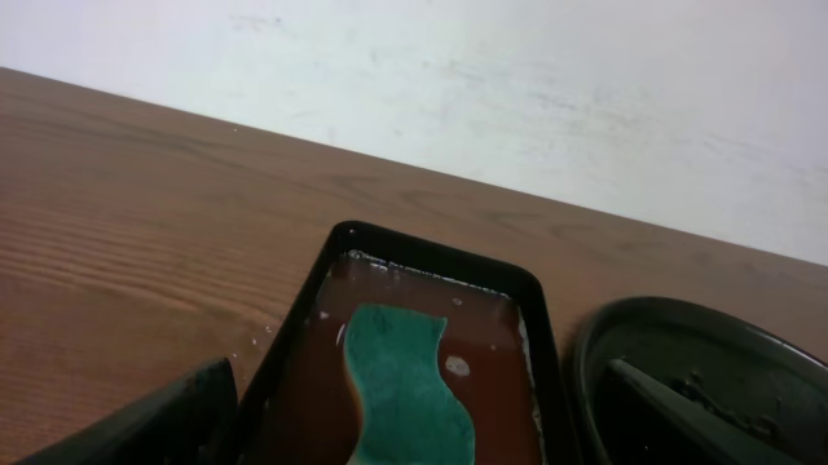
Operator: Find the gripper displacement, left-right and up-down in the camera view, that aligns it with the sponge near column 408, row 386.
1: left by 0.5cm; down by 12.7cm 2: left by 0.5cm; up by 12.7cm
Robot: 1
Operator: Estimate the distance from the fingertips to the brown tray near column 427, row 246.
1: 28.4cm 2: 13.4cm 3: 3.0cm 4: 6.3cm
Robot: 1
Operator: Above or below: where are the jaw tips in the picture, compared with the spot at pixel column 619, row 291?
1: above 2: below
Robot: 2
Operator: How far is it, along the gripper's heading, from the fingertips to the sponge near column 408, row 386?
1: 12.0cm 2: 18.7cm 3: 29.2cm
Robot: 1
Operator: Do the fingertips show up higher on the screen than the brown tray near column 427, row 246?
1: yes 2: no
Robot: 2
